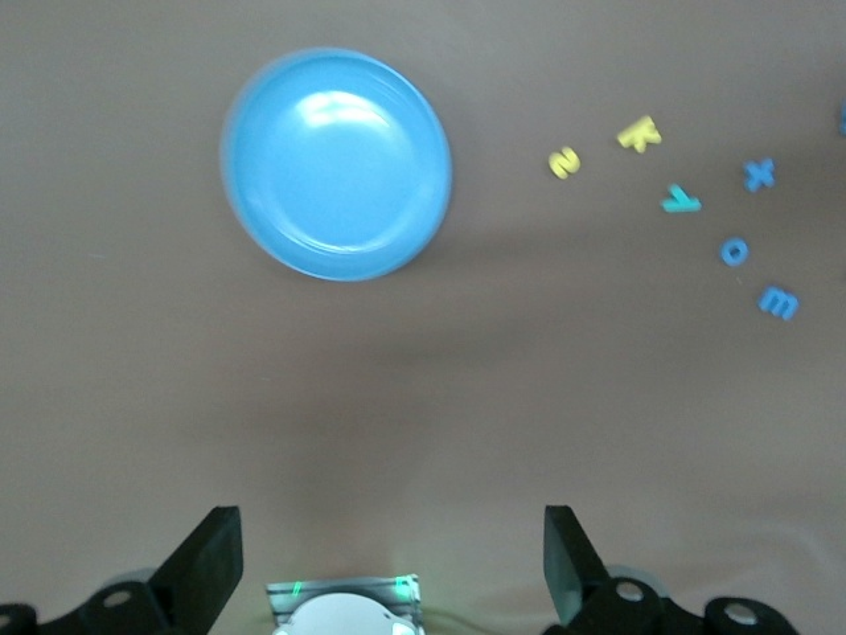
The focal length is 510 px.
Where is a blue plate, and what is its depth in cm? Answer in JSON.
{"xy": [336, 166], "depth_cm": 46.7}
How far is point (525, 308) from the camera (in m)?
0.526
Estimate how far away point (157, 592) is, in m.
0.112
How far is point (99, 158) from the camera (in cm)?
46.8
